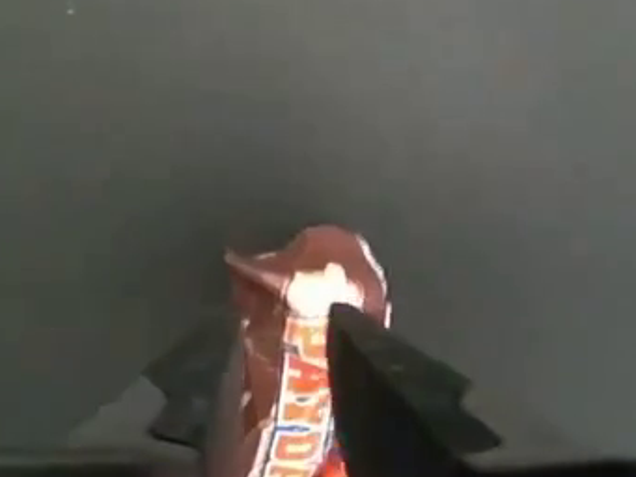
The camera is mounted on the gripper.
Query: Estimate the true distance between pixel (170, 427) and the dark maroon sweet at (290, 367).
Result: about 0.070 meters
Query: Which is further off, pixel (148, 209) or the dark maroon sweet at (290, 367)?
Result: pixel (148, 209)
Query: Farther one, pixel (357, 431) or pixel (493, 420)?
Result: pixel (357, 431)
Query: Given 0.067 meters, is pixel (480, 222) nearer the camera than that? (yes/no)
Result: no
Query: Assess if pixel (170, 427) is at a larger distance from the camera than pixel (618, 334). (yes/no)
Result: no
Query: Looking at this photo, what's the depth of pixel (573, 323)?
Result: about 0.165 meters
